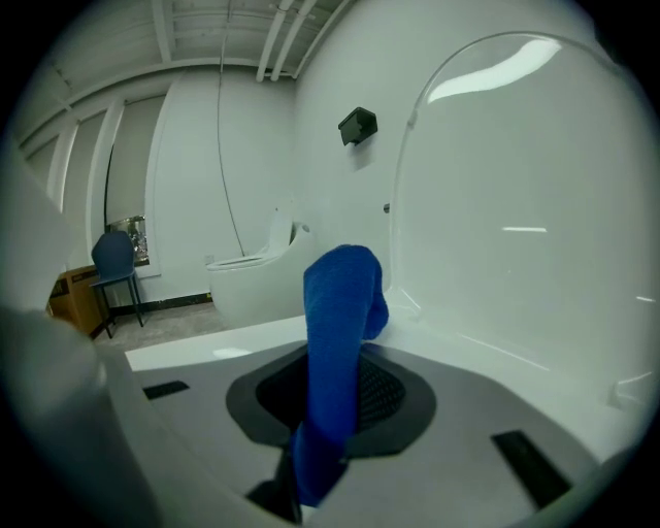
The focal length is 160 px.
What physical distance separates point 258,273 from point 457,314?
2.468 feet

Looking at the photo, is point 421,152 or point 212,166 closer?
point 421,152

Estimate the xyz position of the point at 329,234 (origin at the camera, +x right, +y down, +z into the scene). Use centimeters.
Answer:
(-3.2, -21.7, 107.1)

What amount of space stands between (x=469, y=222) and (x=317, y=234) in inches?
45.60

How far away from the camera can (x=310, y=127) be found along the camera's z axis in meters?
1.089

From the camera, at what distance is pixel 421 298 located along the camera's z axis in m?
0.171

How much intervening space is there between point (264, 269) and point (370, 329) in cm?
70.4

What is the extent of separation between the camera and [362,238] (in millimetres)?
786

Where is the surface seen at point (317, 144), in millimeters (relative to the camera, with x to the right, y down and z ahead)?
(-134, -957, 1046)

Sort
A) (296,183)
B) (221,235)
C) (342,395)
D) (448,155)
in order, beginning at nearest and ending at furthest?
(342,395) < (448,155) < (221,235) < (296,183)

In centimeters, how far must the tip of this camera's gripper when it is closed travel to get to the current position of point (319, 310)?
3.4

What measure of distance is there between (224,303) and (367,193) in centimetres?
89.8

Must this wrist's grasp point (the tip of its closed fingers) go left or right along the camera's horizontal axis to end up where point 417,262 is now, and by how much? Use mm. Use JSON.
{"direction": "right", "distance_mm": 112}

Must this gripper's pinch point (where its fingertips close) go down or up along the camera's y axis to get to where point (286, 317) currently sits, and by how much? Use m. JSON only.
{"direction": "down", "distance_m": 0.236}

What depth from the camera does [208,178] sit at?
1115 mm

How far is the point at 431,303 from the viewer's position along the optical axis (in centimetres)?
16.1

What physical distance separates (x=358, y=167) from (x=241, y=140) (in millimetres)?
1368

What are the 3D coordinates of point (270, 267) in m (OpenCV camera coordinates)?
(-0.311, 0.010, 0.732)

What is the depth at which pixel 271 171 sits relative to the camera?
137.3cm

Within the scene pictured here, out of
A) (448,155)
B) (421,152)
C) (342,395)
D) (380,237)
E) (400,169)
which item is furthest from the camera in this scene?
(380,237)

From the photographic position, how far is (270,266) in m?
0.731

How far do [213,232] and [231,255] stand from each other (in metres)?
0.273

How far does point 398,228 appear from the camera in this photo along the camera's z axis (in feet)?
0.668

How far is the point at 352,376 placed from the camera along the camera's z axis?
0.080 m

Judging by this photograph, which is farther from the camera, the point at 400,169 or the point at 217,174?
the point at 217,174

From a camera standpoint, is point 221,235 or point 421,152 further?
point 221,235

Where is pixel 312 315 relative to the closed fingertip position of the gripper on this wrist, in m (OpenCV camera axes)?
(-0.005, -0.024, -0.019)
